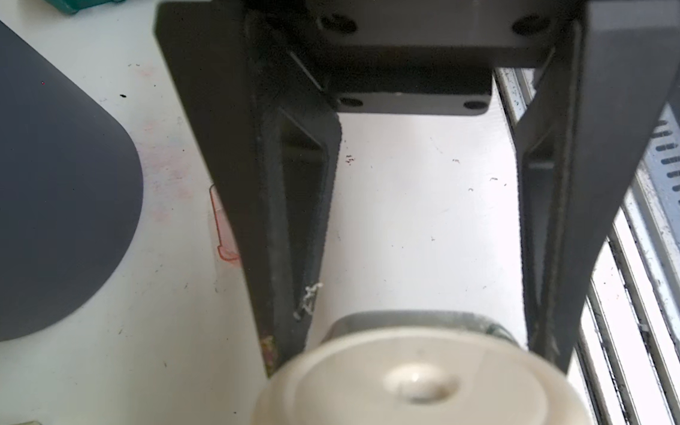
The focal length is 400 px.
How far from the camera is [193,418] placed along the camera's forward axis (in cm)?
30.1

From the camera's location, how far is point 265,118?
9.6 cm

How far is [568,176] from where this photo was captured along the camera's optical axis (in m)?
0.075

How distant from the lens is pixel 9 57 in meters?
0.261

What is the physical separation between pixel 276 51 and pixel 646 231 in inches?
11.75

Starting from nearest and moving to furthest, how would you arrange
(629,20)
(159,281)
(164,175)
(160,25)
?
(629,20) → (160,25) → (159,281) → (164,175)

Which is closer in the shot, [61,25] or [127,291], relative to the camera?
[127,291]

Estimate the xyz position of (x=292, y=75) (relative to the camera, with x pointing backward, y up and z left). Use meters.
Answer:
(-0.107, 0.033, 0.011)

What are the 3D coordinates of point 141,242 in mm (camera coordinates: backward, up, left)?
(-351, -22, 149)

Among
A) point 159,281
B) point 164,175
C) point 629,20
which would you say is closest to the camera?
point 629,20

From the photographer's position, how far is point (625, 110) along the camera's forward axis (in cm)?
6.8

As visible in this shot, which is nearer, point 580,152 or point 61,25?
point 580,152

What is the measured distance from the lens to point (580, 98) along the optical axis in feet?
0.230

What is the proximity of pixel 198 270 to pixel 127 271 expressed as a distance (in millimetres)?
55

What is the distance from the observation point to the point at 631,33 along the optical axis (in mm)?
64

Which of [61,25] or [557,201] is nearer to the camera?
[557,201]

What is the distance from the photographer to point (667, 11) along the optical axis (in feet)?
0.202

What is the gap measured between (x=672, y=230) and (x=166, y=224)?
0.393m

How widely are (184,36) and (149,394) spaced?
0.286 metres

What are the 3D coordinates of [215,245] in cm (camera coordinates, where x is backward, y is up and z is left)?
(-33.7, -2.4, 9.2)

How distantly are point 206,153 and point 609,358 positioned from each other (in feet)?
0.949

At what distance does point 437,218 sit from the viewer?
12.00 inches

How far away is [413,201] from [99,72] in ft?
1.012
